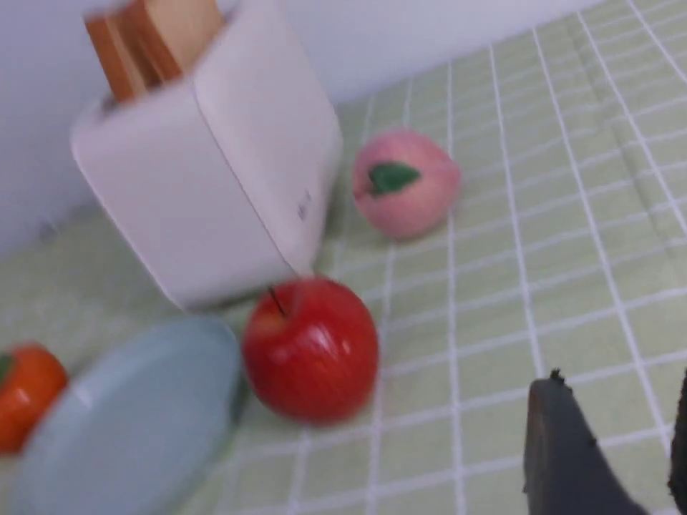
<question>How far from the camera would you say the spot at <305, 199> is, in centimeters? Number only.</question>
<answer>50.1</answer>
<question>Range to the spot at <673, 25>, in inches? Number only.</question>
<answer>22.1</answer>
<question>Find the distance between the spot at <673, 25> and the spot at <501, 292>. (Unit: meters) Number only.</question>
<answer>0.338</answer>
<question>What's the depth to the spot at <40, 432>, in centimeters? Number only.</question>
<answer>49.9</answer>
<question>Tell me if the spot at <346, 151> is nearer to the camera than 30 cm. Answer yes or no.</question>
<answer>no</answer>
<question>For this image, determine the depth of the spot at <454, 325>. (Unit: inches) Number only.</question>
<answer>15.6</answer>
